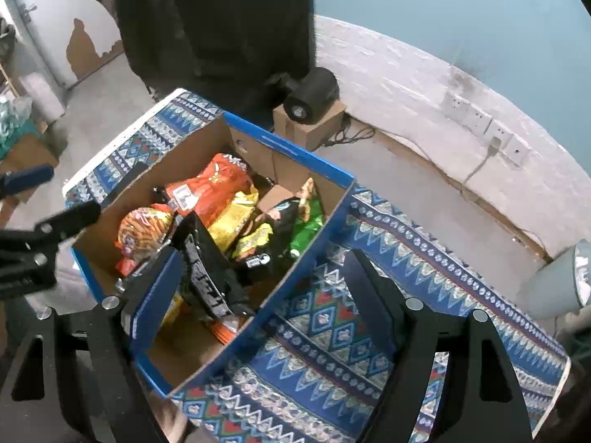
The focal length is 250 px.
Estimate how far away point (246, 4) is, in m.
0.54
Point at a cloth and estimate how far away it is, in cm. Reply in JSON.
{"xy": [306, 385], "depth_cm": 23.1}
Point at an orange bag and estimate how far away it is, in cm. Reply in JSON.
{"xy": [206, 194], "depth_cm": 32.5}
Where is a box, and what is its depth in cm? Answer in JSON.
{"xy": [306, 136], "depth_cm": 83.0}
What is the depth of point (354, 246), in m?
0.32
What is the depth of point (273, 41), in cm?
69.2
